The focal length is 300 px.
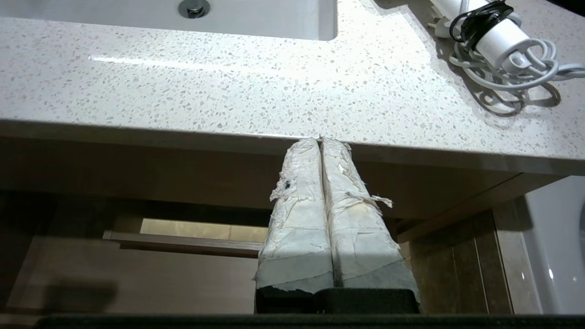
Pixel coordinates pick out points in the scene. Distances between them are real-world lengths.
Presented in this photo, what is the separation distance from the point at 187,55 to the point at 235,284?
0.607 metres

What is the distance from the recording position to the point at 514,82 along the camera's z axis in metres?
0.273

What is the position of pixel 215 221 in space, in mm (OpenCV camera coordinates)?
(-214, 155, 788)

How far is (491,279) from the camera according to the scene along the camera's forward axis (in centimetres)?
50.3

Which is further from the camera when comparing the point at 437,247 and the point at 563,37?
the point at 437,247

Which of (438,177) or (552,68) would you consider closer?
(552,68)

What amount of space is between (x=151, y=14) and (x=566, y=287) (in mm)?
820

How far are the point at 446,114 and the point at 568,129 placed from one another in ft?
0.416

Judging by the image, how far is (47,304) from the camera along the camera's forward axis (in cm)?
68.8

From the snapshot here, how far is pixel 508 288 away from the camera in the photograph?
472 millimetres

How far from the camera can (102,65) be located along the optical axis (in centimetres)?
27.8

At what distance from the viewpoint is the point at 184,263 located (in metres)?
0.743

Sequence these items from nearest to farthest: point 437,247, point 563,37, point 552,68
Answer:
point 552,68, point 563,37, point 437,247

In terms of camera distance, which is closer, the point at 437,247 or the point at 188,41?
the point at 188,41

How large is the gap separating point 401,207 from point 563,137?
0.258m

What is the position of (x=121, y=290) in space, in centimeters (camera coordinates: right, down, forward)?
(-42.6, 31.1, 71.2)

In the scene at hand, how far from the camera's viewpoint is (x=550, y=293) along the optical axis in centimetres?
45.7

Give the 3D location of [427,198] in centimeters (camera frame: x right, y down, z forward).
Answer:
(21.0, 5.6, 46.3)

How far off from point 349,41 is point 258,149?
153 millimetres

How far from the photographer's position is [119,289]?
0.712 metres

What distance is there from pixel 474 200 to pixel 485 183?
8.0 cm

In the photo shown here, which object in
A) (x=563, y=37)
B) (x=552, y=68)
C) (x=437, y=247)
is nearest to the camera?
(x=552, y=68)

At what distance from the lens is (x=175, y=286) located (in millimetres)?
722
